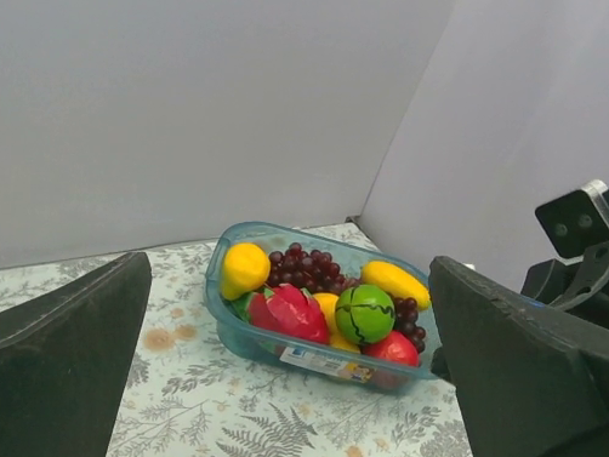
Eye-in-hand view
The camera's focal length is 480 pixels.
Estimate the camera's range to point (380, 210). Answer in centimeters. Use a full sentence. The camera is separated from point (380, 210) by 104.4 centimeters.
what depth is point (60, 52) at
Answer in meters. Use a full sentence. The depth of point (60, 52) is 0.548 meters.
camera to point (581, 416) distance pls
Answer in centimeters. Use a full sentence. The distance between the lens and point (581, 416) is 7.3 centimeters.
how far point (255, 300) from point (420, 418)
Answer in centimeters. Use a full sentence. The 3D distance between point (255, 300) and point (420, 418) comes to 28.3 centimeters.
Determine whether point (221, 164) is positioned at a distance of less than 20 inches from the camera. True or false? False.
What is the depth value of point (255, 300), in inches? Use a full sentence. From the viewpoint of this photo, point (255, 300) is 26.4 inches away.
